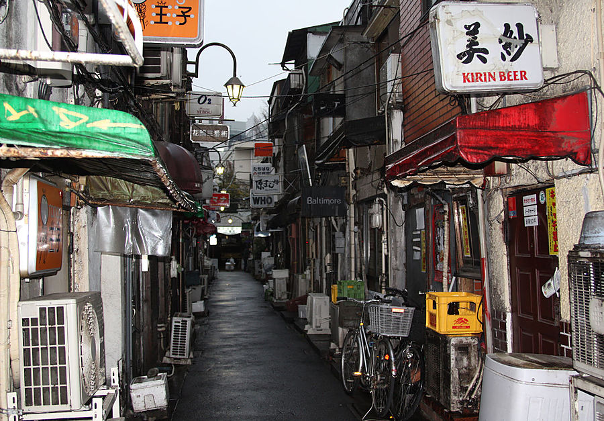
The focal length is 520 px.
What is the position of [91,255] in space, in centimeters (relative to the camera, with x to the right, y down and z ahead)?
(-304, 65, 746)

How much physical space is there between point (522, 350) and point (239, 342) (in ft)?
33.2

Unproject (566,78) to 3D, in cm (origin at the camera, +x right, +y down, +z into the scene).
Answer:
(295, -146, 574)

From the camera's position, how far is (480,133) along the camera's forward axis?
523 centimetres

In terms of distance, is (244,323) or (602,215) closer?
(602,215)

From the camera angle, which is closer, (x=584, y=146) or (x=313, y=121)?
(x=584, y=146)

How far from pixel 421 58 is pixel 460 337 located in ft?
19.0

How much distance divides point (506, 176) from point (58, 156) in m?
5.81

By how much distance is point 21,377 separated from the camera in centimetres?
447

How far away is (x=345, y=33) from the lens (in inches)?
618

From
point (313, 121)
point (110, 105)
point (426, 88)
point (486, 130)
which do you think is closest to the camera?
point (486, 130)

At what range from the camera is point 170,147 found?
32.4 ft

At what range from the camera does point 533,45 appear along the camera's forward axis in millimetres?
5699

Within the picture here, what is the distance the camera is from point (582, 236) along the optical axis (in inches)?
182

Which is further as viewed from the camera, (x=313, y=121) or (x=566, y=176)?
(x=313, y=121)

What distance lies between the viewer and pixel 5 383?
169 inches

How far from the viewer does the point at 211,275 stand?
40500 mm

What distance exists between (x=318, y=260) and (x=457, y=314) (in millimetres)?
14979

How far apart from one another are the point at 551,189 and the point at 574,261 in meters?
2.01

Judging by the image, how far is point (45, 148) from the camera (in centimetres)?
336

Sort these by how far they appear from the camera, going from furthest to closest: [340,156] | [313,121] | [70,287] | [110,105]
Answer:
1. [313,121]
2. [340,156]
3. [110,105]
4. [70,287]

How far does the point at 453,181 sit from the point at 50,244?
562 centimetres

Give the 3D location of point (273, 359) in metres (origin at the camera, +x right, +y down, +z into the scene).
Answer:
(-0.73, 3.83, 13.25)
